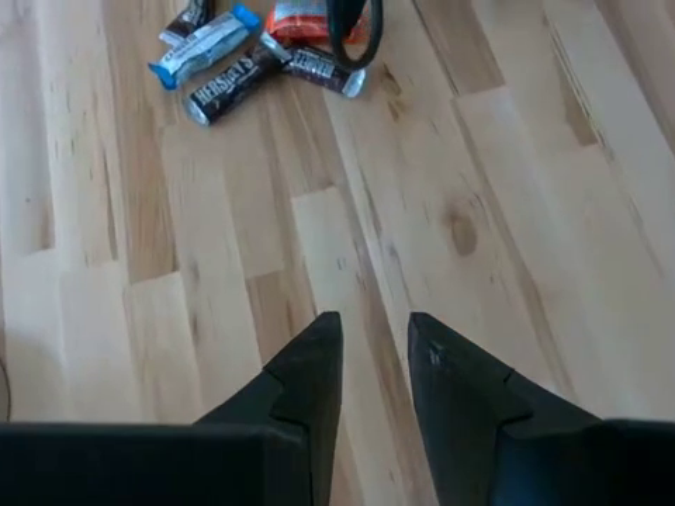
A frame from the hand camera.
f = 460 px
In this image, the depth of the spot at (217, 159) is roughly 34.5 cm.
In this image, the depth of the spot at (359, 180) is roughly 32.9 cm.
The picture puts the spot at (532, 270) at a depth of 30.1 cm.
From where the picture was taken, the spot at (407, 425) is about 28.4 cm away.
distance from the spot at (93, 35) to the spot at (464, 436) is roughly 44.5 cm
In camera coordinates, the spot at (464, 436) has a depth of 7.1 cm.
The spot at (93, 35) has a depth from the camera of 38.7 cm.
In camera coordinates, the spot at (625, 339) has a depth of 28.4 cm.
